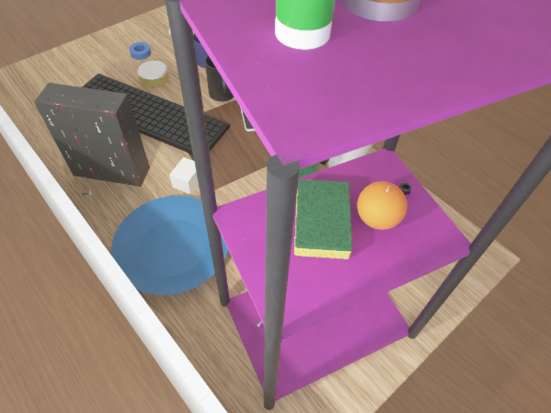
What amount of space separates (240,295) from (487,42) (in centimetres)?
65.2

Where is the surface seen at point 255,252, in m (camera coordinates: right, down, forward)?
(-0.027, 0.061, 0.580)

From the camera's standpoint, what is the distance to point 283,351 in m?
0.807

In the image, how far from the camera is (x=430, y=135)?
217.2cm

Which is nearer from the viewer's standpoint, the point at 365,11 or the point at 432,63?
the point at 432,63

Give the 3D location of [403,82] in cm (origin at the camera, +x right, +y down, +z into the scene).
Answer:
(9.1, -8.8, 31.4)

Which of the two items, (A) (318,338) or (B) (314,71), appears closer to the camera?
(B) (314,71)

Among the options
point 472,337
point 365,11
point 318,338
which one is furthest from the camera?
point 472,337

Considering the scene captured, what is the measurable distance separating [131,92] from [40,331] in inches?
36.37

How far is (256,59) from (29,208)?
1.837m

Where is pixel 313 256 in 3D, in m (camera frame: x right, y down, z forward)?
(0.049, 0.065, 0.575)

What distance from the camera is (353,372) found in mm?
796

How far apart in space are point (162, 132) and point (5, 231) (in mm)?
1076

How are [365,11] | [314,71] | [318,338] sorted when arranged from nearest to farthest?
[314,71]
[365,11]
[318,338]

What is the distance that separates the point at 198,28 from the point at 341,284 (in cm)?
34.7

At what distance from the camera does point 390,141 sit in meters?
0.680

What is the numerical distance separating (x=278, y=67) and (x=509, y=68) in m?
0.171

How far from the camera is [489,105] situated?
231.9 cm

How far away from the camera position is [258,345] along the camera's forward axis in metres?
0.813

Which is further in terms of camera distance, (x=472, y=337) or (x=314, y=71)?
(x=472, y=337)

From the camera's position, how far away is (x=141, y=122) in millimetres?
1141

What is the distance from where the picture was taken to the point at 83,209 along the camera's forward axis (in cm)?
99.7

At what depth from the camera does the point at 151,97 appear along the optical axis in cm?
120.2
